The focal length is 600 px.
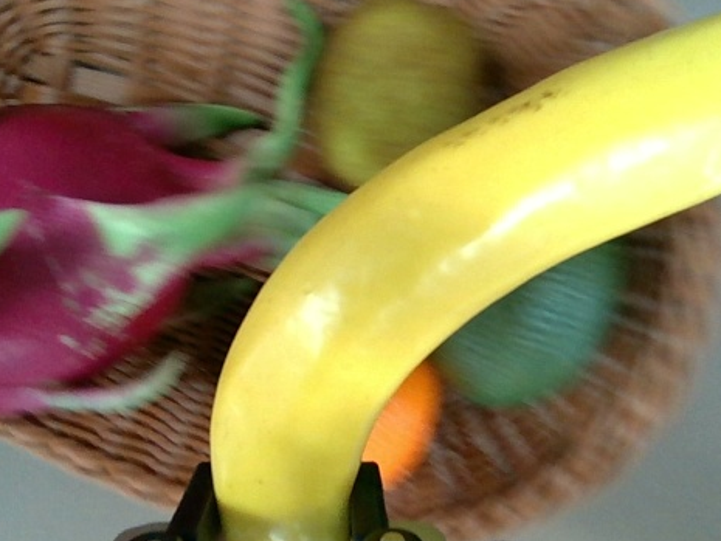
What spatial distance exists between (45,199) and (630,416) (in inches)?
7.96

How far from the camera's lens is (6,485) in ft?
1.047

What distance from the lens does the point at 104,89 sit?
25.1 cm

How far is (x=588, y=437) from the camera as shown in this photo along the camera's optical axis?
21.5 centimetres

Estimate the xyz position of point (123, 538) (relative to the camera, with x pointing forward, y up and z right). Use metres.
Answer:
(0.122, -0.056, -0.050)

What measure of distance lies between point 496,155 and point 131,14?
0.192 meters

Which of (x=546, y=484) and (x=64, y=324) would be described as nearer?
(x=64, y=324)

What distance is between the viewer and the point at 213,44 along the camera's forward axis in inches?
9.51

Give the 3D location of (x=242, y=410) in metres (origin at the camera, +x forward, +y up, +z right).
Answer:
(0.126, -0.030, -0.025)

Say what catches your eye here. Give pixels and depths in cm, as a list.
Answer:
- banana (479, 242): 11.1 cm

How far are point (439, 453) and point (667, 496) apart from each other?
12.6 cm

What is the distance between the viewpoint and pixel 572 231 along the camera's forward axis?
112 millimetres

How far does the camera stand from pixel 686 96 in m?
0.106

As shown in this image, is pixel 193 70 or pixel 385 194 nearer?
pixel 385 194

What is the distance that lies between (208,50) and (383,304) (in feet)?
0.570

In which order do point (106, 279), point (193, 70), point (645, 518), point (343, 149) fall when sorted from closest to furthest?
point (106, 279) → point (343, 149) → point (193, 70) → point (645, 518)

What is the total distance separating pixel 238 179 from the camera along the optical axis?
21.3 cm

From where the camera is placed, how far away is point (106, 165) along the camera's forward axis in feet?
0.619
